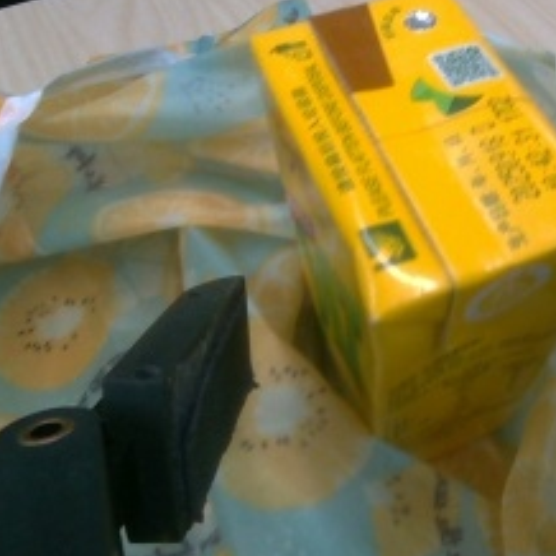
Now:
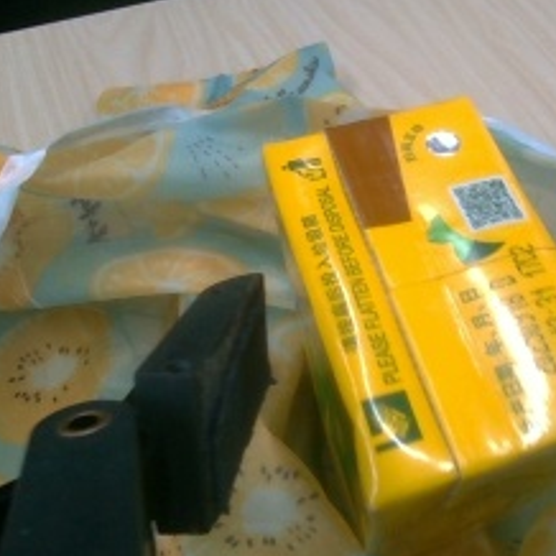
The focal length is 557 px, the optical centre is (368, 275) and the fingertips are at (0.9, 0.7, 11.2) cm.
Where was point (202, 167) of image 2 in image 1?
[196, 102]
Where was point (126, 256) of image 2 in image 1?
[124, 199]
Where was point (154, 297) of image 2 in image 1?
[154, 237]
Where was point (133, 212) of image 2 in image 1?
[129, 162]
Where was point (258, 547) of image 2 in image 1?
[273, 447]
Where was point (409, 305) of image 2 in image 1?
[397, 152]
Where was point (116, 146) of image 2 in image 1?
[109, 89]
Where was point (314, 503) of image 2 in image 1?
[323, 397]
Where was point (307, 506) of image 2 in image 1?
[316, 399]
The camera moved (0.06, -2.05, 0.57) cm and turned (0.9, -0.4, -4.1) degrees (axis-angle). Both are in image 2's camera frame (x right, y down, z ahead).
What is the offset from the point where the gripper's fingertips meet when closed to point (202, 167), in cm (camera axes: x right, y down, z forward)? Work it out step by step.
Match in image 1: (196, 102)
Lens distortion: small
With the camera's turn undone = (196, 102) rotated by (-0.9, 0.4, 4.1) degrees = (213, 100)
Parallax in y = 100 - 167 = -67 px
Pixels from centre = 100 - 275 = -175 px
Depth = (focal length * move down - pixels from centre * move ahead) / parallax = (557 * (-2.05) - (-175) * 0.57) / (-67) = (-1141.85 - (-99.75)) / (-67) = -1042.1 / (-67) = 15.6 cm
Right of the camera = (x - centre x) * depth / focal length = (202 - 368) * 15.6 / 557 = -4.6 cm
Down from the camera = (y - centre y) * depth / focal length = (167 - 275) * 15.6 / 557 = -3.0 cm
From the fingertips = (right, down, depth) - fingertips = (-4.6, -3.0, 15.6) - (0.9, 0.7, 11.2) = (-5.5, -3.7, 4.4) cm
Between the fingers? no
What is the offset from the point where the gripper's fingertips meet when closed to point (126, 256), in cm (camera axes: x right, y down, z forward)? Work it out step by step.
Match in image 1: (124, 199)
Lens distortion: small
With the camera's turn undone = (124, 199) rotated by (-0.9, 0.4, 4.1) degrees = (135, 191)
Parallax in y = 191 - 256 = -65 px
Pixels from centre = 191 - 275 = -84 px
Depth = (focal length * move down - pixels from centre * move ahead) / parallax = (557 * (-2.05) - (-84) * 0.57) / (-65) = (-1141.85 - (-47.88)) / (-65) = -1093.97 / (-65) = 16.8 cm
Right of the camera = (x - centre x) * depth / focal length = (126 - 368) * 16.8 / 557 = -7.3 cm
Down from the camera = (y - centre y) * depth / focal length = (256 - 275) * 16.8 / 557 = -0.6 cm
From the fingertips = (right, down, depth) - fingertips = (-7.3, -0.6, 16.8) - (0.9, 0.7, 11.2) = (-8.2, -1.3, 5.6) cm
Between the fingers? no
